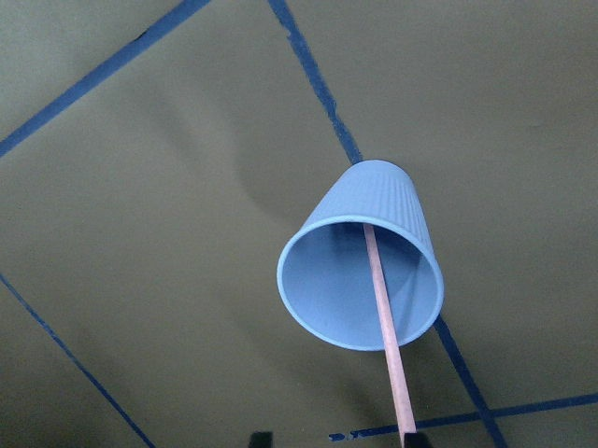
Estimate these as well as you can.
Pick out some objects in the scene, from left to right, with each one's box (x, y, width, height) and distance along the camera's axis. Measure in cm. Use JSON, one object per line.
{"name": "light blue cup", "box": [278, 161, 166, 190], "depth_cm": 25.7}
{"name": "pink stick", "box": [363, 224, 54, 222], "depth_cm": 15.8}

